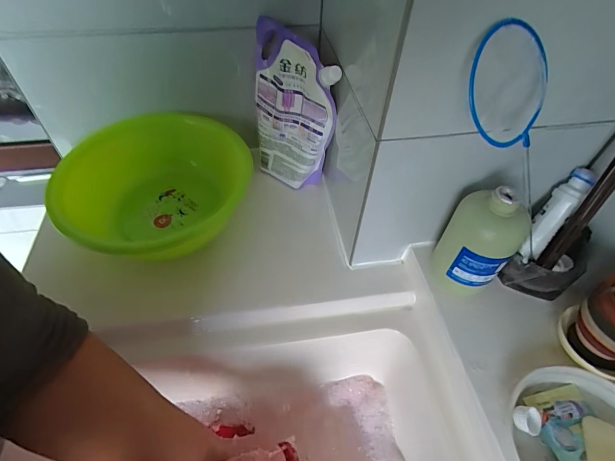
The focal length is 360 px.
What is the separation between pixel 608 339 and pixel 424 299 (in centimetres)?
19.5

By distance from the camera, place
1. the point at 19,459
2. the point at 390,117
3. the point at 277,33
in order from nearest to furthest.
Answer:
1. the point at 390,117
2. the point at 19,459
3. the point at 277,33

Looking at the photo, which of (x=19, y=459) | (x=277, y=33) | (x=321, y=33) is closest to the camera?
(x=19, y=459)

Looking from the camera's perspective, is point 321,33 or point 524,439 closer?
point 524,439

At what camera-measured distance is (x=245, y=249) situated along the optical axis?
0.797m

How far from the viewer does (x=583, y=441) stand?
36.3 centimetres

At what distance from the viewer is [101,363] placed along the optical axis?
346mm

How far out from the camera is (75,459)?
0.337m

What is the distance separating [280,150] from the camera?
0.607 meters

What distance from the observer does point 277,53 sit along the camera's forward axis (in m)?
0.509

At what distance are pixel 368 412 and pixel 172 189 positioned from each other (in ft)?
1.576

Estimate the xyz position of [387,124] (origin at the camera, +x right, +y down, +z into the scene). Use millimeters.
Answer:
(78, -104, 346)

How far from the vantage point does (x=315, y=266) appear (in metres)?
0.793

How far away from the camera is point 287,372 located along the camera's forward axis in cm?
53.4

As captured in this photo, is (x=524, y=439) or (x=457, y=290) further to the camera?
(x=457, y=290)

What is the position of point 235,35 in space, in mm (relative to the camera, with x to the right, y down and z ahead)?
(-106, -288, 510)

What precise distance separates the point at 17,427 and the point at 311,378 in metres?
0.355

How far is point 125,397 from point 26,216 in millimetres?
603

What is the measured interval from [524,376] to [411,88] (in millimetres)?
320

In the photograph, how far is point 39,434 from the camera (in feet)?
1.073

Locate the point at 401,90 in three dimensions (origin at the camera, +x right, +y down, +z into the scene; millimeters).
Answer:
(85, -128, 321)

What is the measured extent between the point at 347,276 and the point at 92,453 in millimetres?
359

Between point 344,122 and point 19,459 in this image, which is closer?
point 19,459
